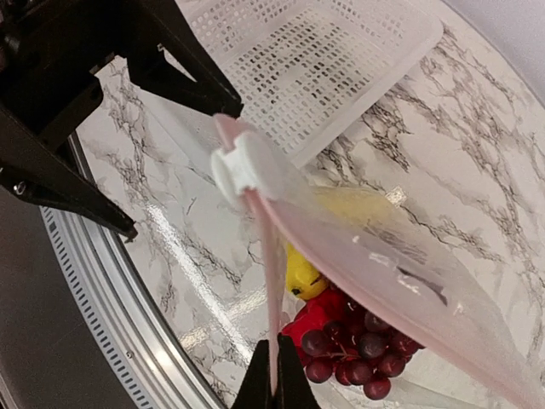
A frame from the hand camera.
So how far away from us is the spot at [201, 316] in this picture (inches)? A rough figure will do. 14
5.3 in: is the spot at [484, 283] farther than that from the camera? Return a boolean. True
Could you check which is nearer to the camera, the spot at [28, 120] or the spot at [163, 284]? spot at [28, 120]
